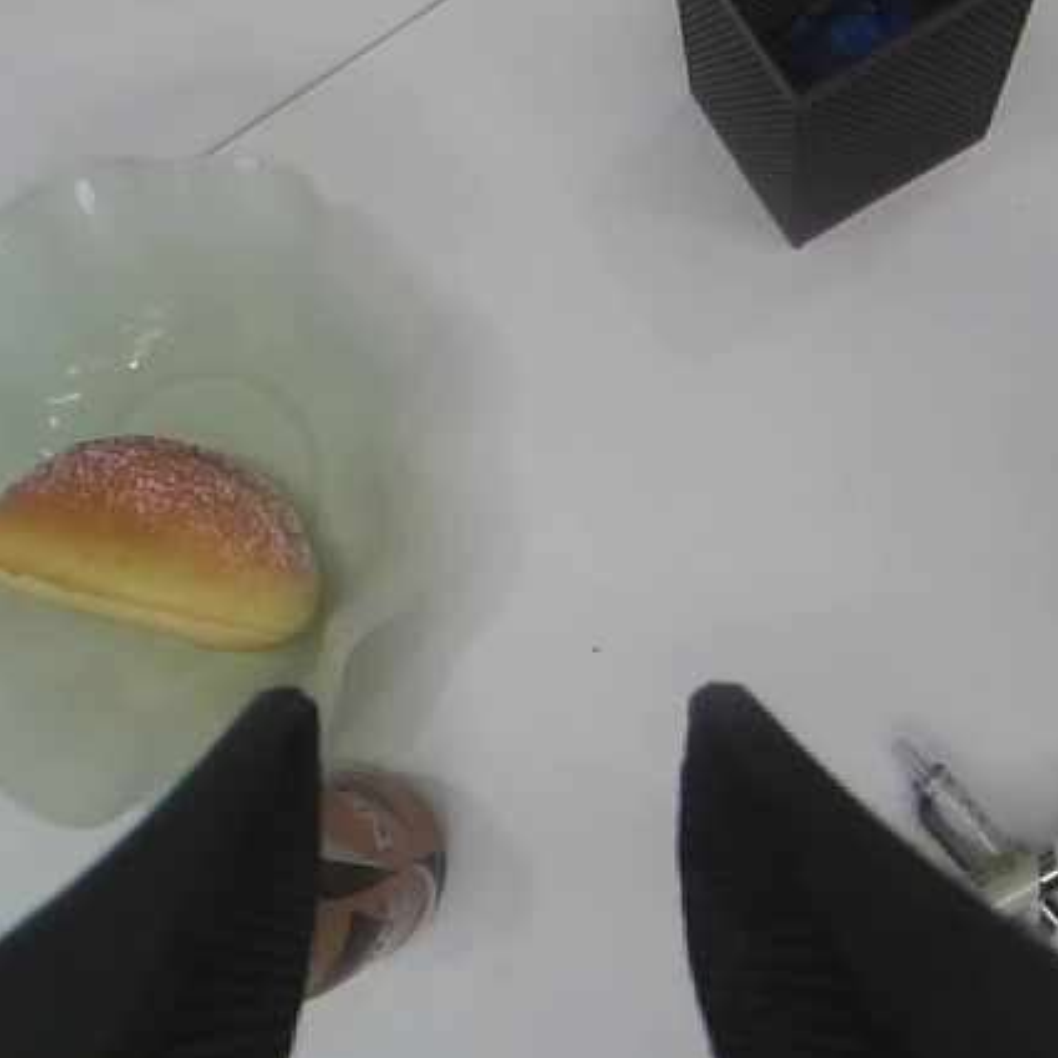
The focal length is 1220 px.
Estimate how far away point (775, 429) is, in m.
0.40
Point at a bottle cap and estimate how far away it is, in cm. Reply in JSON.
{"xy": [372, 870], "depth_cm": 32.7}
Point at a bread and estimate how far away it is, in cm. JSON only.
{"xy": [148, 543], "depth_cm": 37.7}
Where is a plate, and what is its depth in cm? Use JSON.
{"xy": [352, 347], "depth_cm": 41.9}
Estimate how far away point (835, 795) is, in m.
0.10
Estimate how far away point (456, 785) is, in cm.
40.2
